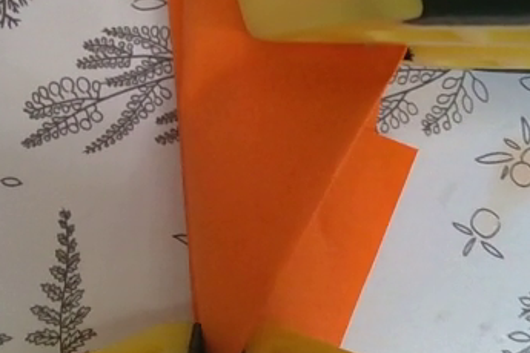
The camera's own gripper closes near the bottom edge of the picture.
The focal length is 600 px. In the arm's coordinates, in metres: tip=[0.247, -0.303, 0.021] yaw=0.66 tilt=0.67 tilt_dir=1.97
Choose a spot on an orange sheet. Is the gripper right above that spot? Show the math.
Orange sheet: pixel (232, 189)
Spot straight below the gripper: (218, 347)
Offset right in the image ~ 0.003 m
Offset up in the image ~ 0.025 m
Image right, in the arm's axes = (cos(yaw), sin(yaw)) = (cos(0.66), sin(0.66)) = (0.790, 0.613)
Image up, in the arm's axes = (-sin(yaw), cos(yaw)) = (-0.613, 0.790)
Move = offset right * image right + offset up * image up = 0.003 * (0.790, 0.613) + 0.025 * (-0.613, 0.790) = (-0.013, 0.022) m
New position = tip + move = (0.247, -0.303) + (-0.013, 0.022) = (0.234, -0.281) m
Length of the move = sqrt((-0.013)**2 + 0.022**2) = 0.026 m
Lined up (within 0.02 m)? 0.026 >= 0.02, so no
